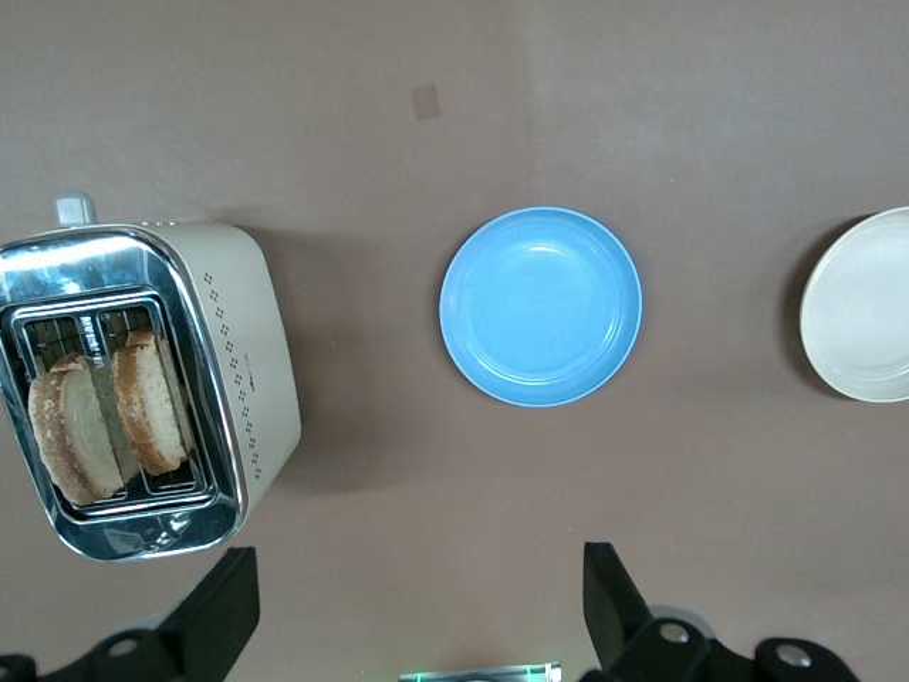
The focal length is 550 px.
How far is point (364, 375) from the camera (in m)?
0.575
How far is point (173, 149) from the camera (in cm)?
51.9
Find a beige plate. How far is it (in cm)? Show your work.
Pixel: (858, 304)
Endpoints: (854, 226), (854, 398)
Size in the image = 398 − 226 = 172 px
Real size ≈ 17.7 cm
Distance = focal length × real size / size in the image = 550 × 17.7 / 172 = 56.6 cm
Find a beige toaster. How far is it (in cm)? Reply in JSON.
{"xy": [242, 371], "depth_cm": 43.4}
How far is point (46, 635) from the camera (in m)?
0.641
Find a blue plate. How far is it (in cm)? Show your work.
Pixel: (540, 304)
Endpoints: (439, 306), (642, 306)
Size in the image = 642 − 439 = 203 px
Real size ≈ 20.0 cm
Distance = focal length × real size / size in the image = 550 × 20.0 / 203 = 54.2 cm
